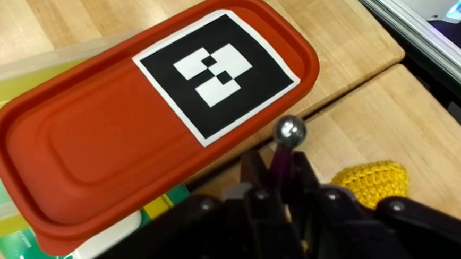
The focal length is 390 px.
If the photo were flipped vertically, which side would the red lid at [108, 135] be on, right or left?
left
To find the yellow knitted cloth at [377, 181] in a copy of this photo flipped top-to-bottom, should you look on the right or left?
right
